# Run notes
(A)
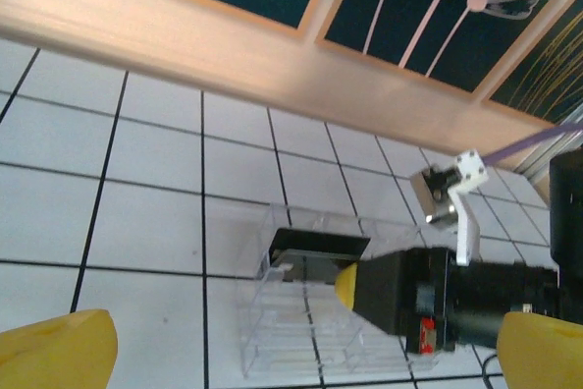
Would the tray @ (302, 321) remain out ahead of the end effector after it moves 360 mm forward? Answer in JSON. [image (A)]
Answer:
{"value": false}
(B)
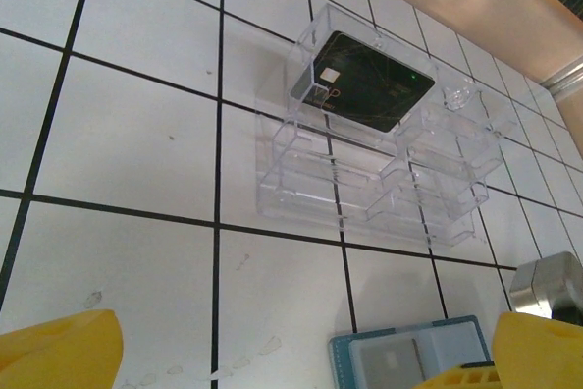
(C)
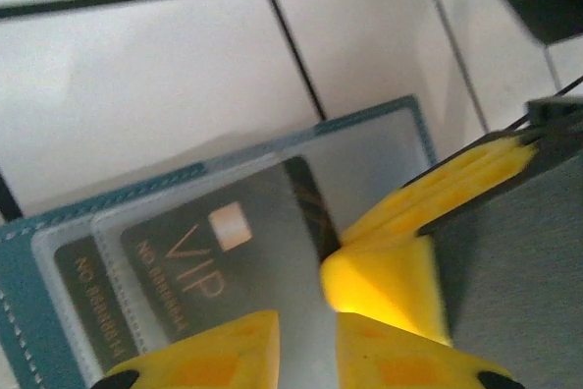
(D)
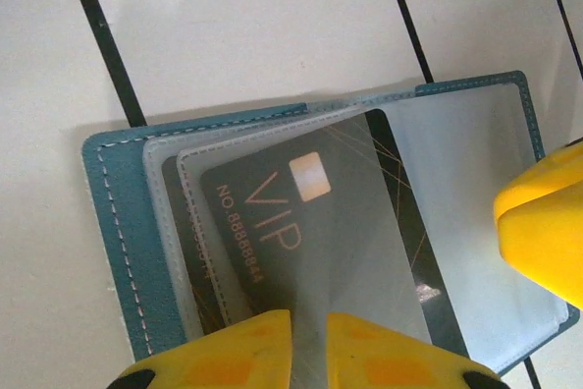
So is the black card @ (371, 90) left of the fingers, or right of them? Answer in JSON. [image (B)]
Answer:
{"value": "right"}
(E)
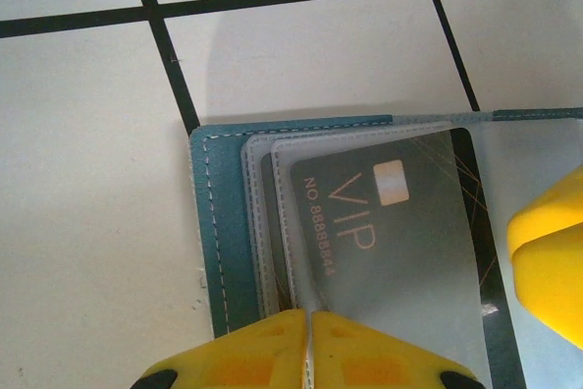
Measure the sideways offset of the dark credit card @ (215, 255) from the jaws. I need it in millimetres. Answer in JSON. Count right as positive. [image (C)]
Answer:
{"right_mm": -25}
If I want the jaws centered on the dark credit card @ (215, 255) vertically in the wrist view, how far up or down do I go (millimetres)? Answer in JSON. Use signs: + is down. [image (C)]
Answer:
{"down_mm": -7}
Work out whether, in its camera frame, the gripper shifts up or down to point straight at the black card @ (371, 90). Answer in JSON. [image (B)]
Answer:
{"value": "up"}
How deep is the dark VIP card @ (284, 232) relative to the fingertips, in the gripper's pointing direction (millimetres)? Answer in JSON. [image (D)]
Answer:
{"value_mm": 14}
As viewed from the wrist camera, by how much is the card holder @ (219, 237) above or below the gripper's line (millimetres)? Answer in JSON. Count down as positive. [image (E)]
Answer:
{"down_mm": -21}
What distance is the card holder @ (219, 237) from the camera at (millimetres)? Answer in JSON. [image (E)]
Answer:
{"value_mm": 93}
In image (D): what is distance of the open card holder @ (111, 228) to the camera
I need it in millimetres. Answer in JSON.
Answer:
{"value_mm": 87}
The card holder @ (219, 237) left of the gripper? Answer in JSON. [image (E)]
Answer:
{"value": true}
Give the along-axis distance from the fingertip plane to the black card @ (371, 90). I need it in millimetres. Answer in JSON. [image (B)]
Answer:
{"value_mm": 197}
